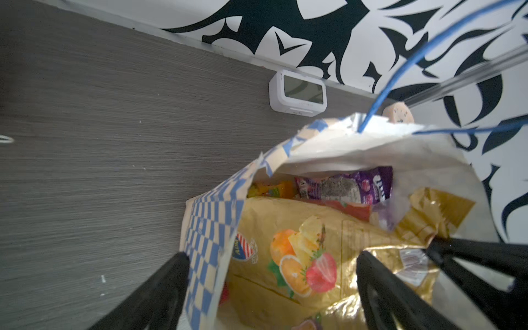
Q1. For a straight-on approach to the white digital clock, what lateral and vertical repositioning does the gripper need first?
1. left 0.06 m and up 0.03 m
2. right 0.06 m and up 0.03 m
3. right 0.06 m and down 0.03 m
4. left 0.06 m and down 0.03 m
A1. 2

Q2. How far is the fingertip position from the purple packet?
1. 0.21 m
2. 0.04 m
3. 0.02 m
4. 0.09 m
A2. 1

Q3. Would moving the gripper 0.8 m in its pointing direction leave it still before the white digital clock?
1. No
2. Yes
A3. 1

